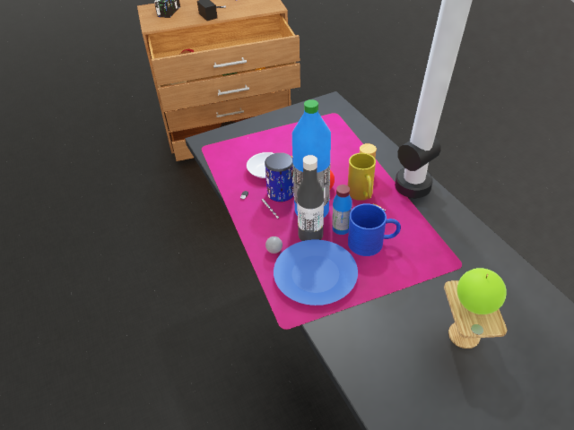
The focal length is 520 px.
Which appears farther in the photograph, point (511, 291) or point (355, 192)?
point (355, 192)

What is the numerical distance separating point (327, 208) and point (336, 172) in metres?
0.166

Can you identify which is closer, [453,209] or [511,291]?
[511,291]

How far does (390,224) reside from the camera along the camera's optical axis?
1264 mm

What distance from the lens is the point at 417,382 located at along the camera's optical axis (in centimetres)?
97.0

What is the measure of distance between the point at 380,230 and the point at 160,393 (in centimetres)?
105.8

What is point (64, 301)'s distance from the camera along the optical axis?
2054mm

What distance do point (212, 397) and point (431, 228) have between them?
97.5 centimetres

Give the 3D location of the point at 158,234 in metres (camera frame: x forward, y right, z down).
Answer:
(2.300, -0.574, 0.086)

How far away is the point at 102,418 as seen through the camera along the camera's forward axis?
1704 millimetres

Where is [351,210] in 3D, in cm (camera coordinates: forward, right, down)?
(117.4, 14.6, -0.9)

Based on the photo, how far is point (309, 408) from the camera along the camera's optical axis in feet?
5.586

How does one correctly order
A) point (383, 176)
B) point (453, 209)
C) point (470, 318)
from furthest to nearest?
point (383, 176), point (453, 209), point (470, 318)

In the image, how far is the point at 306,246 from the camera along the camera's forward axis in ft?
3.956

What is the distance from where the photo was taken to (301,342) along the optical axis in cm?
187.9

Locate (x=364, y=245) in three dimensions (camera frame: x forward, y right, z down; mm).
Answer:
(1167, 176, 68)

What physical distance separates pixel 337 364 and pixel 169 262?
132.0 cm

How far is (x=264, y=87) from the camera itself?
2.324 m

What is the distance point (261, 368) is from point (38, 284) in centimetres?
101.7

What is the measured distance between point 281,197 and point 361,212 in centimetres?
22.6

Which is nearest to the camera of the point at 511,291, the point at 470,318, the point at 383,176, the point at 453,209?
the point at 470,318

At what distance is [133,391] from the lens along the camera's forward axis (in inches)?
69.67

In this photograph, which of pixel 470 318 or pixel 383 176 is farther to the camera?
pixel 383 176
